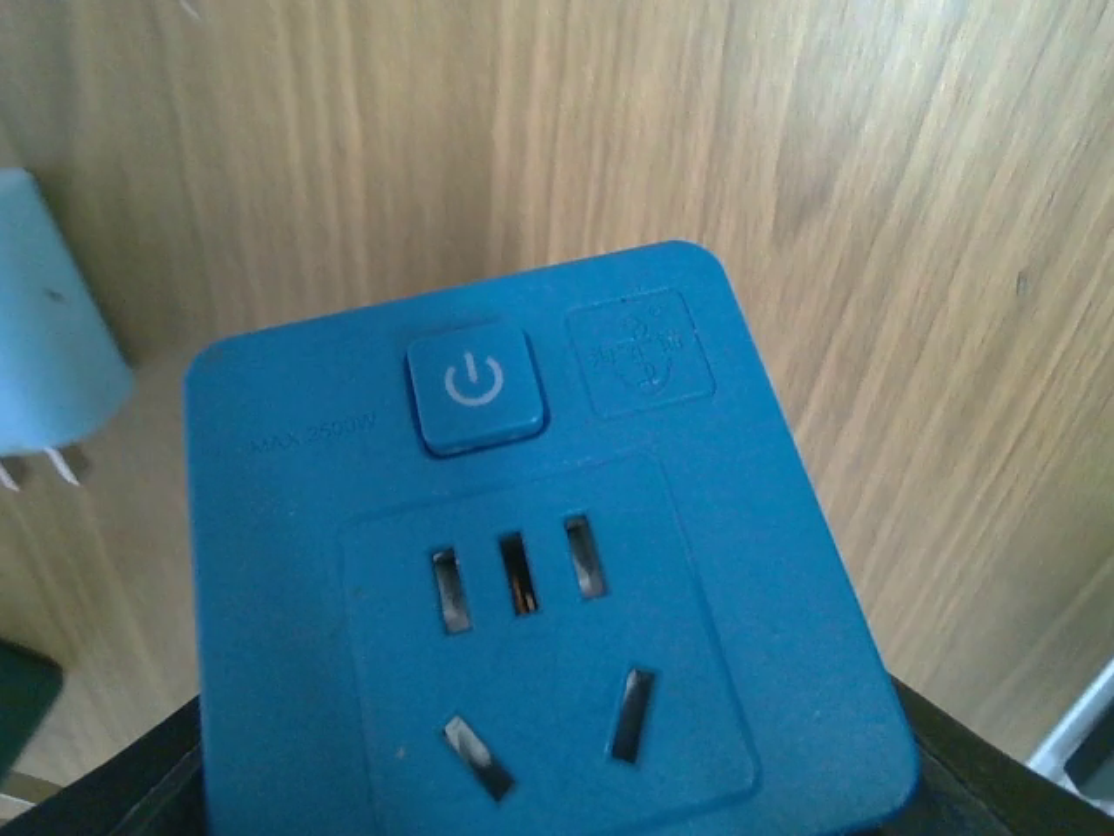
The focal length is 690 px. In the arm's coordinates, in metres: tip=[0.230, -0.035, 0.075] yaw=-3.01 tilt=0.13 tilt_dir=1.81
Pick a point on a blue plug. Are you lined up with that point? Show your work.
Blue plug: at (44, 331)
Where the gripper would land: (552, 417)
Offset right in the picture: about -0.085 m
Offset up in the picture: about 0.033 m
Picture right, in the arm's axes = (cos(yaw), sin(yaw)) = (cos(-3.01), sin(-3.01)) = (-0.991, -0.131)
Picture up, in the arm's axes = (-sin(yaw), cos(yaw)) = (0.131, -0.991)
Move = offset right * picture right + offset up * picture up = -0.085 * (-0.991, -0.131) + 0.033 * (0.131, -0.991) = (0.089, -0.022) m
Goal = tip + move = (0.230, -0.035) + (0.089, -0.022) = (0.319, -0.057) m
Distance to move = sqrt(0.089^2 + (-0.022)^2) = 0.092 m
Lined up (within 0.02 m)? 0.092 >= 0.02, so no
